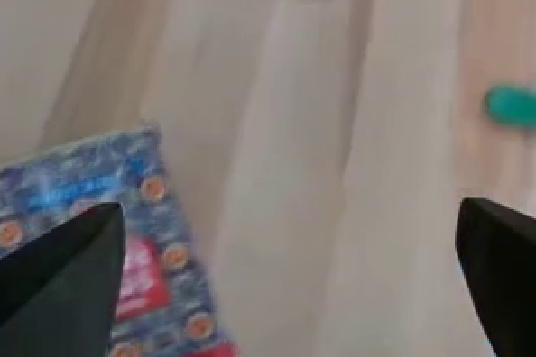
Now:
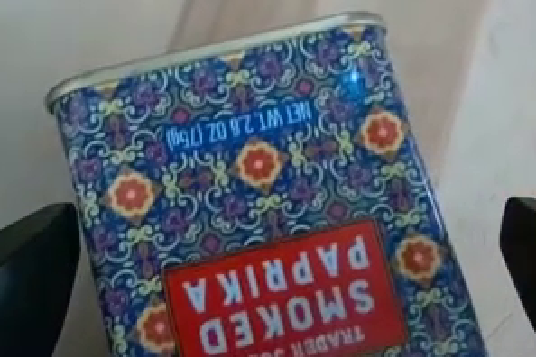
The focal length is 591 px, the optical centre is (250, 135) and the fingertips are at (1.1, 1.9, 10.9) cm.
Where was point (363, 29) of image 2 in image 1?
[142, 132]
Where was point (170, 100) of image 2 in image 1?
[30, 179]
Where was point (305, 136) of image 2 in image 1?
[110, 193]
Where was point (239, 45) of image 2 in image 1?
[72, 145]
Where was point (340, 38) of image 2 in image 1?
[128, 138]
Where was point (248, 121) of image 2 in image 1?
[76, 187]
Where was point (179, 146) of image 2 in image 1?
[36, 204]
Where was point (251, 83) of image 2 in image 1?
[77, 166]
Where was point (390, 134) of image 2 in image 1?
[157, 189]
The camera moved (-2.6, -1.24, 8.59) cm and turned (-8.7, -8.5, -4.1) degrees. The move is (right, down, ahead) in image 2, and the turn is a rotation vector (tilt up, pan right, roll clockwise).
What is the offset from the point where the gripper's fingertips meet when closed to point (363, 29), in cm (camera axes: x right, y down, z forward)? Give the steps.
Same point in image 1: (142, 132)
Lens distortion: small
Corrected for the turn = (142, 132) rotated by (8.7, 8.5, 4.1) degrees = (234, 38)
Parallax in x = 234 - 363 = -129 px
Pixels from centre = 234 - 250 = -16 px
Depth = (focal length * move right - pixels from centre * move ahead) / parallax = (591 * (-2.6) - (-16) * 8.59) / (-129) = (-1536.6 - (-137.44)) / (-129) = -1399.16 / (-129) = 10.8 cm
Right of the camera = (x - centre x) * depth / focal length = (363 - 250) * 10.8 / 591 = 2.1 cm
Down from the camera = (y - centre y) * depth / focal length = (29 - 135) * 10.8 / 591 = -1.9 cm
From the fingertips = (right, down, depth) - fingertips = (2.1, -1.9, 10.8) - (1.1, 1.9, 10.9) = (1.0, -3.8, -0.1) cm
If I closed now, would that point be between the fingertips? no
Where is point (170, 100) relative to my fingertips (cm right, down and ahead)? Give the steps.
Same point in image 1: (30, 179)
Lens distortion: small
Corrected for the turn = (30, 179) rotated by (8.7, 8.5, 4.1) degrees = (126, 77)
Parallax in x = 126 - 170 = -44 px
Pixels from centre = 126 - 250 = -124 px
Depth = (focal length * move right - pixels from centre * move ahead) / parallax = (591 * (-2.6) - (-124) * 8.59) / (-44) = (-1536.6 - (-1065.16)) / (-44) = -471.44 / (-44) = 10.7 cm
Right of the camera = (x - centre x) * depth / focal length = (170 - 250) * 10.7 / 591 = -1.4 cm
Down from the camera = (y - centre y) * depth / focal length = (100 - 135) * 10.7 / 591 = -0.6 cm
From the fingertips = (right, down, depth) - fingertips = (-1.4, -0.6, 10.7) - (1.1, 1.9, 10.9) = (-2.5, -2.5, -0.2) cm
If I closed now, would that point be between the fingertips? no
